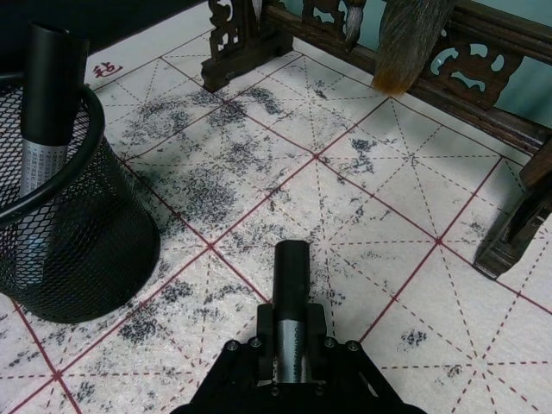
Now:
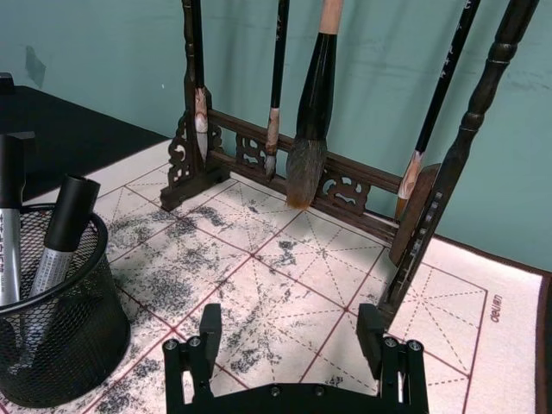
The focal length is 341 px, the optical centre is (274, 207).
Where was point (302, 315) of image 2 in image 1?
[377, 243]
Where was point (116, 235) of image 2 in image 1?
[149, 121]
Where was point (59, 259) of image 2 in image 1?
[46, 155]
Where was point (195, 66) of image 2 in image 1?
out of view
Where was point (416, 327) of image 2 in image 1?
[540, 277]
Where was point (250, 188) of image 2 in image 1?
[318, 65]
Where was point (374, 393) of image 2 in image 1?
[470, 362]
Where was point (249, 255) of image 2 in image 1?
[312, 156]
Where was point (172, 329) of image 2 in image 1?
[208, 245]
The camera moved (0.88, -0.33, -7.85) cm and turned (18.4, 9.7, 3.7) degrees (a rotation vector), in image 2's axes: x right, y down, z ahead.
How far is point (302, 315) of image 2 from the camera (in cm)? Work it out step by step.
Match in image 1: (377, 243)
Lens distortion: small
Without the rotation = (377, 243) rotated by (-18.4, -9.7, -3.7) degrees = (328, 353)
Parallax in y = 353 − 315 = 38 px
Pixels from centre = 353 − 207 = 146 px
Depth = (focal length × move down − pixels from centre × move ahead) ÷ parallax = (341 × (-0.33) − 146 × (-7.85)) ÷ 38 = (-112.53 − (-1146.1)) ÷ 38 = 1033.57 ÷ 38 = 27.2 cm
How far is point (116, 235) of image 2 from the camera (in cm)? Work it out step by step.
Match in image 1: (149, 121)
Lens distortion: small
Without the rotation = (149, 121) rotated by (-18.4, -9.7, -3.7) degrees = (80, 241)
Parallax in x = 80 − 116 = -36 px
Pixels from centre = 80 − 274 = -194 px
Depth = (focal length × move right − pixels from centre × move ahead) ÷ parallax = (341 × 0.88 − (-194) × (-7.85)) ÷ (-36) = (300.08 − 1522.9) ÷ (-36) = -1222.82 ÷ (-36) = 34.0 cm
